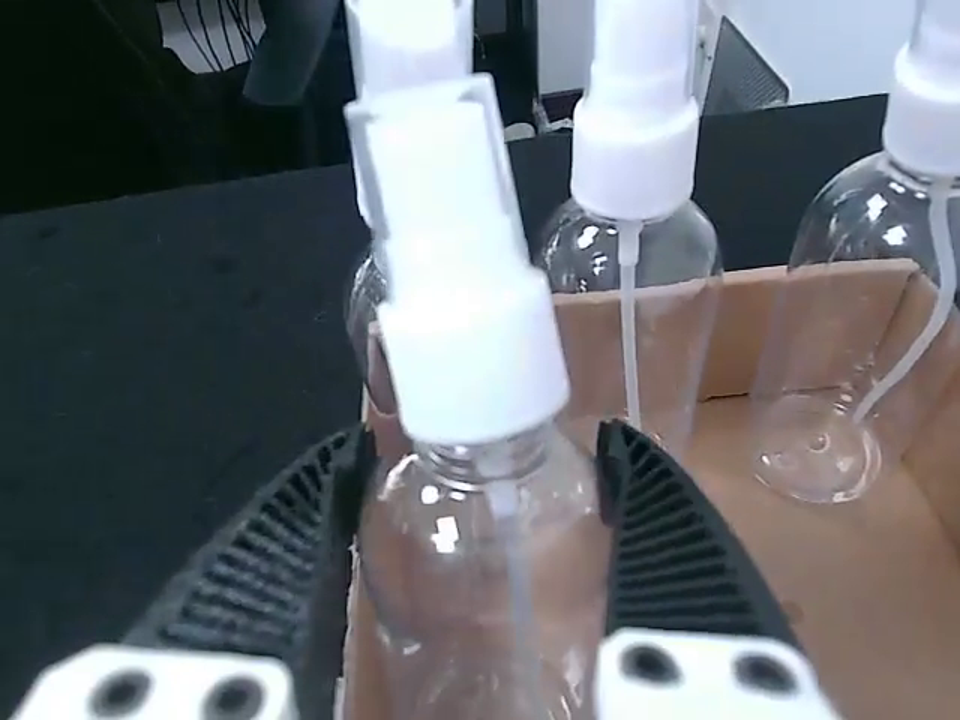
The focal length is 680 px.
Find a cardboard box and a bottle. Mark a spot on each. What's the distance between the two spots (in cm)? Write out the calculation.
Cardboard box: at (861, 573), depth ≈ 18.6 cm
Bottle: at (632, 236), depth ≈ 13.4 cm
Offset in the image plane ≈ 11.2 cm
Depth offset = 18.6 - 13.4 = 5.2 cm
Total distance = √(offset in the image plane² + depth offset²) = √(11.2² + 5.2²) = 12.3 cm
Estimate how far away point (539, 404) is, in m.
0.100
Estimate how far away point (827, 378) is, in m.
0.173
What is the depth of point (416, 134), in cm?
9.0
